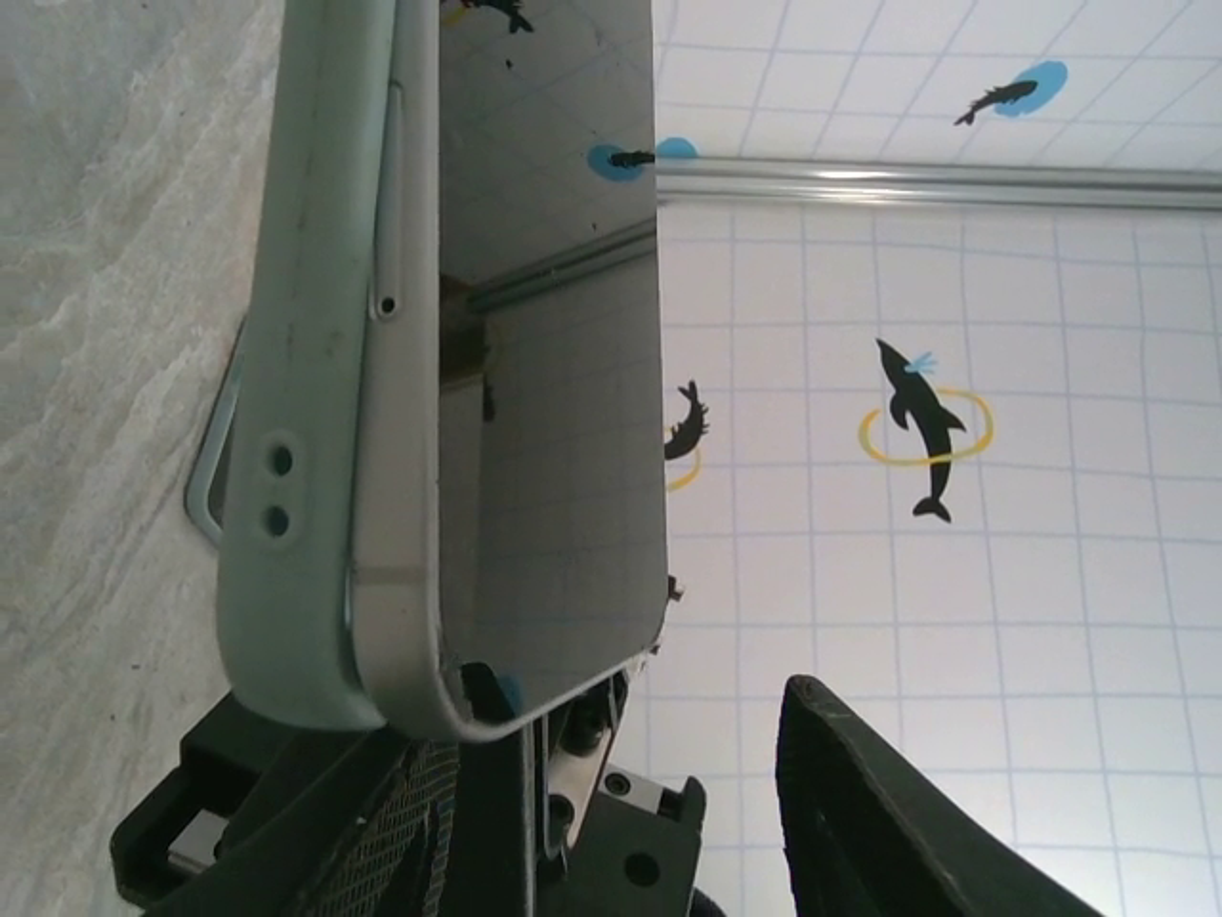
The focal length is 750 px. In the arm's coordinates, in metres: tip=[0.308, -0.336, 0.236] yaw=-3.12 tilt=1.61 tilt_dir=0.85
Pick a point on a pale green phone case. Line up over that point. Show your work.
Pale green phone case: pixel (306, 383)
Going straight down, the gripper lands: left of the image
Error right in the image ~ 0.044 m
Error up in the image ~ -0.026 m
Image right, in the arm's axes = (cos(yaw), sin(yaw)) = (cos(-3.12), sin(-3.12)) = (-1.000, -0.022)
Image up, in the arm's axes = (-sin(yaw), cos(yaw)) = (0.022, -1.000)
Move = error right * image right + error up * image up = 0.044 * (-1.000, -0.022) + (-0.026) * (0.022, -1.000) = (-0.045, 0.025) m
Goal = tip + move = (0.308, -0.336) + (-0.045, 0.025) = (0.263, -0.311) m
Distance to move = sqrt((-0.045)**2 + 0.025**2) = 0.051 m
Lined up to begin with (within 0.02 m)? 0.051 >= 0.02, so no
